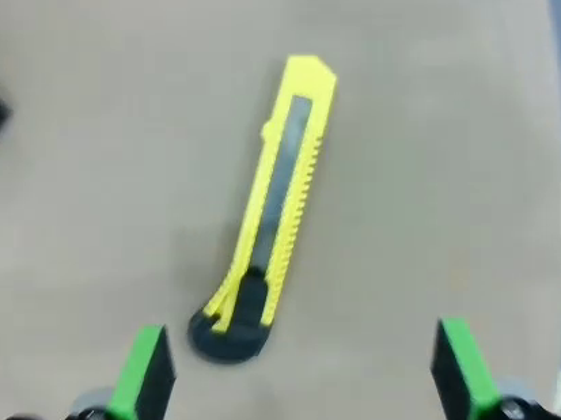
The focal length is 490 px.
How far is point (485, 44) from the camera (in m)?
0.22
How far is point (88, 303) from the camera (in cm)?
22.0
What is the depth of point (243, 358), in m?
0.23
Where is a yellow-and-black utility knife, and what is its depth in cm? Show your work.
Position in the image: (270, 215)
Edge pixels: (217, 362), (326, 66)
Size in pixels = sqrt((326 - 217)^2 + (362 - 66)^2) = 315 px
True size: about 14.6 cm
Distance from the camera = focal length * true size / size in pixels = 490 * 14.6 / 315 = 22.7 cm
